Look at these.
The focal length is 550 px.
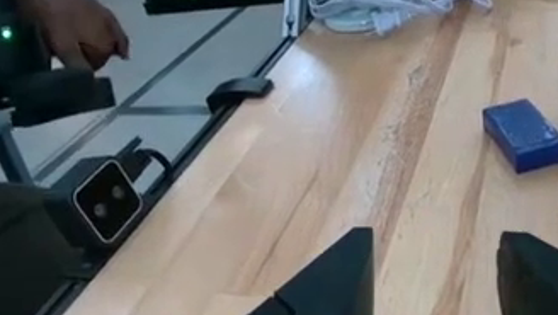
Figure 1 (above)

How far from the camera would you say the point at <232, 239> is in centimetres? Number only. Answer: 36.6
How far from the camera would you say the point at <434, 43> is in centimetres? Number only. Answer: 51.8
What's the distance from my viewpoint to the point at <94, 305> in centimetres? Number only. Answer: 35.3
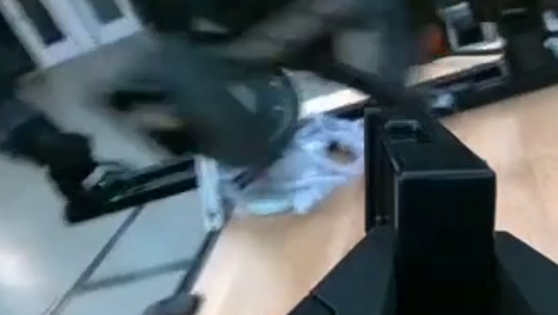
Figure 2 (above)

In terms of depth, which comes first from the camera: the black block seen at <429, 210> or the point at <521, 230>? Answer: black block seen at <429, 210>
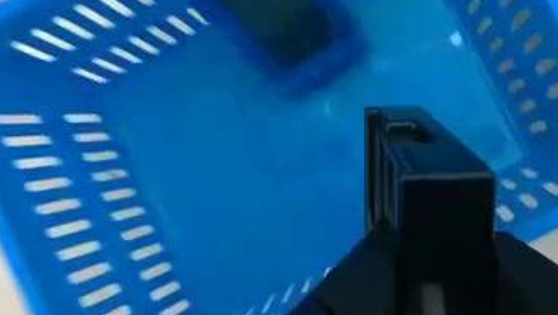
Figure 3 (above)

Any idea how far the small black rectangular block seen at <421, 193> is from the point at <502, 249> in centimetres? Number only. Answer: 1.9
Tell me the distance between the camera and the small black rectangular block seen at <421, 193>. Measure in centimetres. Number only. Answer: 8.2
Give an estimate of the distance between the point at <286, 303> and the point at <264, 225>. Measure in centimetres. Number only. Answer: 2.9
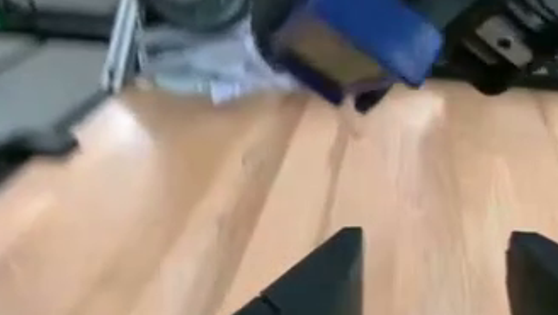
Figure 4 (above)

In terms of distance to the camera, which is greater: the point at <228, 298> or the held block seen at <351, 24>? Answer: point at <228, 298>
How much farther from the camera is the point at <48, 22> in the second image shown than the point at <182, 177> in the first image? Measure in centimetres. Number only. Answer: 483.0
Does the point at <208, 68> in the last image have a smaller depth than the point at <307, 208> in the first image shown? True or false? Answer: False
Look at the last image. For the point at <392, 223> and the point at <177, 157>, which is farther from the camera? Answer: point at <177, 157>
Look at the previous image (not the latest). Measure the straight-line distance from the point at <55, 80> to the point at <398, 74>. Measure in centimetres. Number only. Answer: 10.9
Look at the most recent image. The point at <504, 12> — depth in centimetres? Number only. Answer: 20.6
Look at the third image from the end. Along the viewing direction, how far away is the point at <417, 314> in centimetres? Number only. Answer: 8.5
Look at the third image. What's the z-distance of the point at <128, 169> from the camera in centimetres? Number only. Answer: 20.4
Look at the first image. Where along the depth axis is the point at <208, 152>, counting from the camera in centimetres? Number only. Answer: 46.6
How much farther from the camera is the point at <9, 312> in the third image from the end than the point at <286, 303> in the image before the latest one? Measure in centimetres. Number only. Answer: 254.0
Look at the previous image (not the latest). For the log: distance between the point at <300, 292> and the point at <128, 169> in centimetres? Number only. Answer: 7.4
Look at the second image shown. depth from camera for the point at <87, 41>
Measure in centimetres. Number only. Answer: 537.1
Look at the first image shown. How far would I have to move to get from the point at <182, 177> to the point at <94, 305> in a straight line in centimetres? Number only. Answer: 12.3
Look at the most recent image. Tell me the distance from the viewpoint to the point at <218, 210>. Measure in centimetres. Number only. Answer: 39.5
